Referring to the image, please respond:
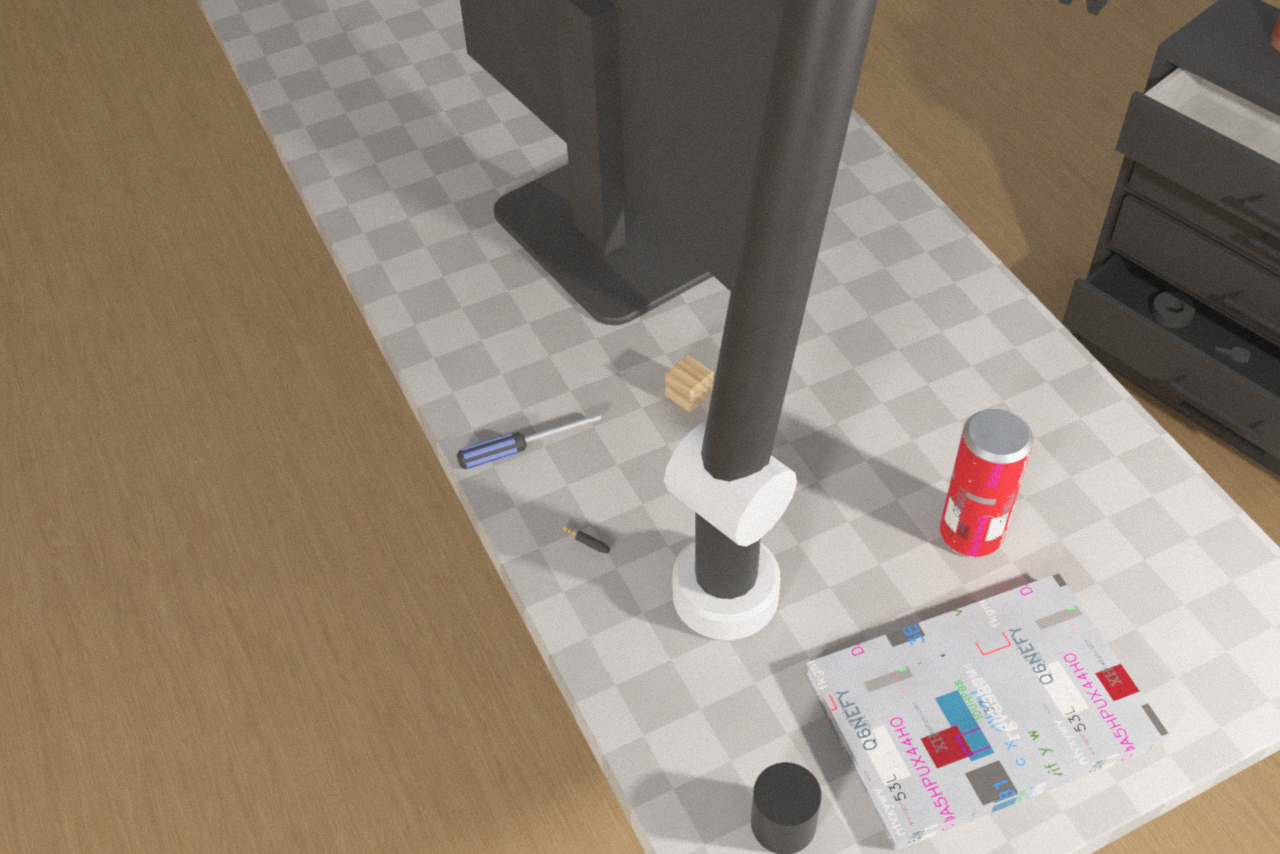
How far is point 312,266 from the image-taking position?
2610 mm

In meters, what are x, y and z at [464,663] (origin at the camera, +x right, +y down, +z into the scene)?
(-0.259, 0.348, 2.067)

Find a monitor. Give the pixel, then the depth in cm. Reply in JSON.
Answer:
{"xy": [633, 137], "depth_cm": 126.8}

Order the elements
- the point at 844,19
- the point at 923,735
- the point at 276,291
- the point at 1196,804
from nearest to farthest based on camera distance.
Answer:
the point at 844,19 → the point at 923,735 → the point at 1196,804 → the point at 276,291

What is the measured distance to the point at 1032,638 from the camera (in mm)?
1084

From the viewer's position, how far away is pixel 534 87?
4.564 feet

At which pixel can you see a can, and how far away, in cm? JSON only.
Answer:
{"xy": [985, 481], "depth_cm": 107.2}

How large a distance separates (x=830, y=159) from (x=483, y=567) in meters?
1.460

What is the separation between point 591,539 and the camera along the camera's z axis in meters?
1.164

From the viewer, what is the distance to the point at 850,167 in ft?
4.812

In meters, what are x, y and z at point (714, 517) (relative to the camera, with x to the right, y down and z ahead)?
(0.053, 0.064, 0.995)

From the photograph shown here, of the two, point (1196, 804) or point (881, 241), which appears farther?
point (1196, 804)

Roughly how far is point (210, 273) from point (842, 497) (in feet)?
5.726

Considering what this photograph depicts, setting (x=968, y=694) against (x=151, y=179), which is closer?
(x=968, y=694)

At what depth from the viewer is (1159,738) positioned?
102.9cm

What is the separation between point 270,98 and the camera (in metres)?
1.565

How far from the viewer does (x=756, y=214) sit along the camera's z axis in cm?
84.1

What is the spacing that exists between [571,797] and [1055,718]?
1.019 meters

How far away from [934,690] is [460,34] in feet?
3.191
